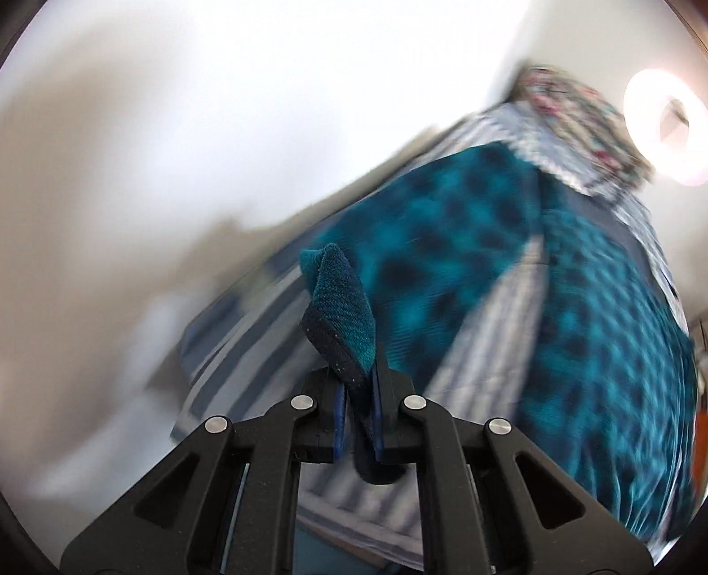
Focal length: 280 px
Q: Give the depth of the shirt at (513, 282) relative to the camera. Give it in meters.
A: Roughly 0.265 meters from the viewpoint.
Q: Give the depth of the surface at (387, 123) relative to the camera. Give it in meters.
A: Roughly 0.268 meters from the viewpoint.
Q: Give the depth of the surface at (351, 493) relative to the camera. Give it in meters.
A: Roughly 0.142 meters from the viewpoint.
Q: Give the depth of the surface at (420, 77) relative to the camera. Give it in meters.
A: Roughly 0.253 meters from the viewpoint.
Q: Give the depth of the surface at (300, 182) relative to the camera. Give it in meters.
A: Roughly 0.212 meters from the viewpoint.
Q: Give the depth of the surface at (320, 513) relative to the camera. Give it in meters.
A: Roughly 0.132 meters from the viewpoint.
